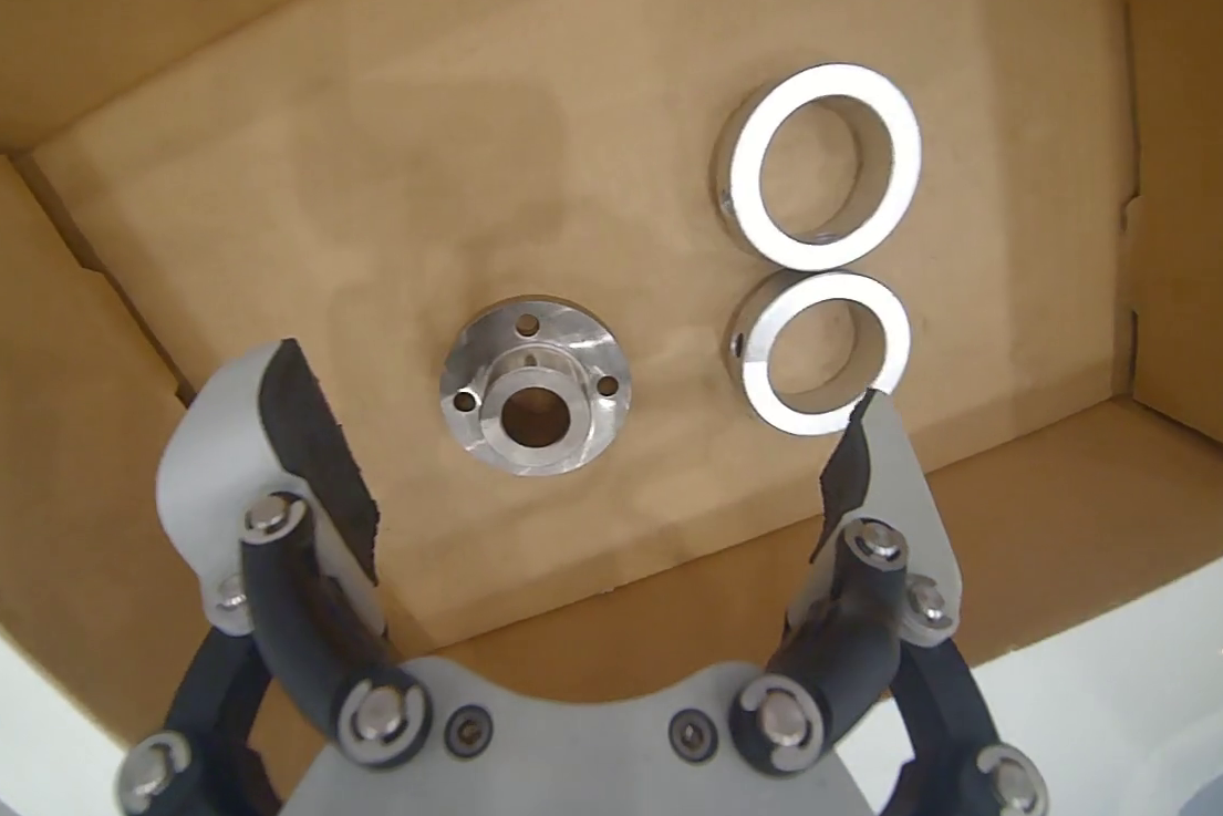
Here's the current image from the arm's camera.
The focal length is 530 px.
(1) How wide is the silver flanged hub near 537,386, for grasping purposes? Roughly is fine. Tell me briefly.
Solution: Looks like 5 centimeters.
